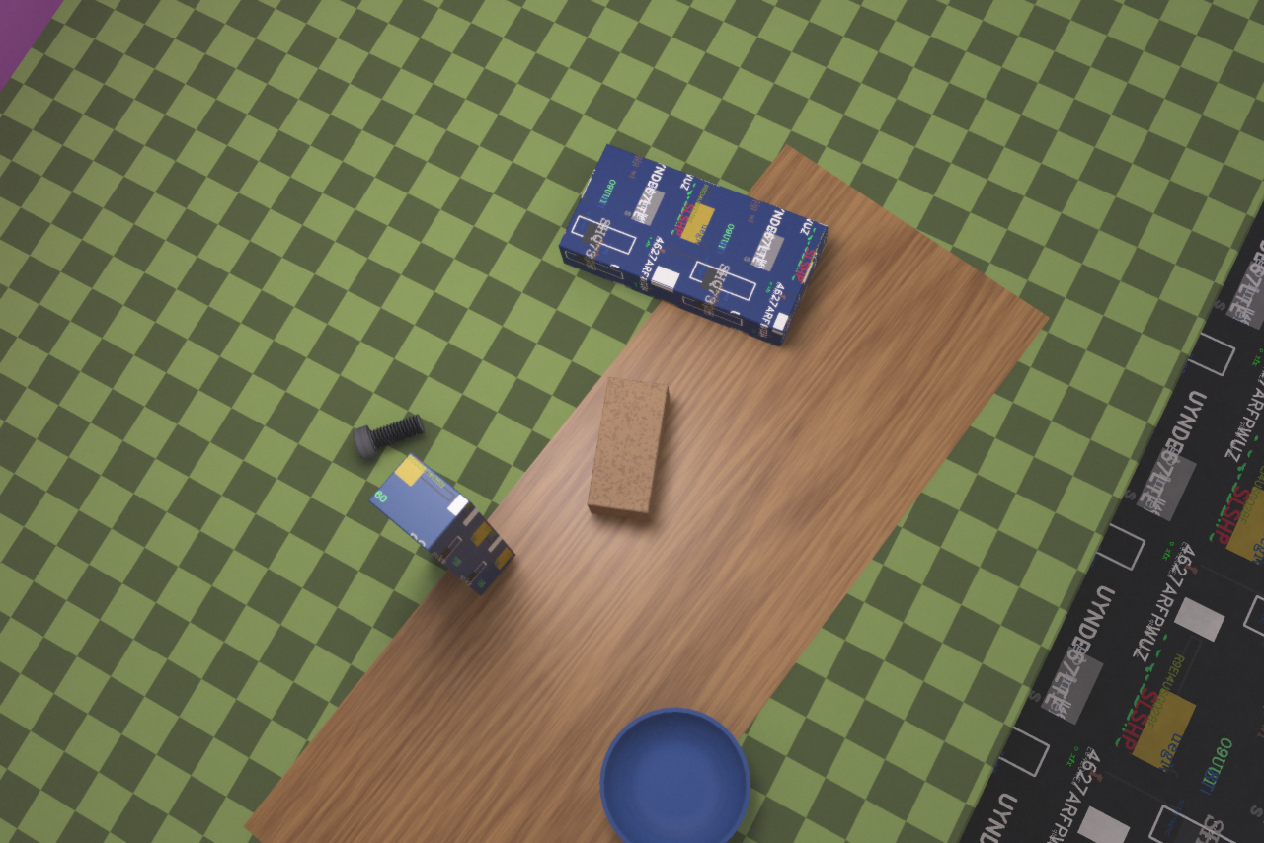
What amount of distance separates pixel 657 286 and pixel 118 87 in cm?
48.3

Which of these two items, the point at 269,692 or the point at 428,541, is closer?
the point at 428,541

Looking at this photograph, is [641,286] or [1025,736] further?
[1025,736]

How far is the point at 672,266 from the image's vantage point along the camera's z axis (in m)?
1.072

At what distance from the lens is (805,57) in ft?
3.774

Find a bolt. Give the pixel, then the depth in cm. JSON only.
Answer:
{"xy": [385, 435], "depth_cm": 107.5}

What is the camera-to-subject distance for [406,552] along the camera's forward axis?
1.069 meters

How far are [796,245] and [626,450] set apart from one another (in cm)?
19.7

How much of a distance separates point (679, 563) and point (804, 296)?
224 millimetres

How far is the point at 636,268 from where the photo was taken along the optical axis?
107.4 centimetres

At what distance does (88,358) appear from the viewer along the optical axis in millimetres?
1126

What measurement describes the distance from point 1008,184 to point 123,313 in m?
0.691

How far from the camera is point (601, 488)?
3.402ft

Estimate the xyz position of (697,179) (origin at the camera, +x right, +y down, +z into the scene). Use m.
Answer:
(0.049, -0.182, 1.089)

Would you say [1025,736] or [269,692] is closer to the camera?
[269,692]

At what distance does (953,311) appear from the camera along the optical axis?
1.087 m

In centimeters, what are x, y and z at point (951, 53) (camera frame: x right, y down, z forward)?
(25.1, -28.9, 114.3)

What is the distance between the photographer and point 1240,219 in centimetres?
109.1
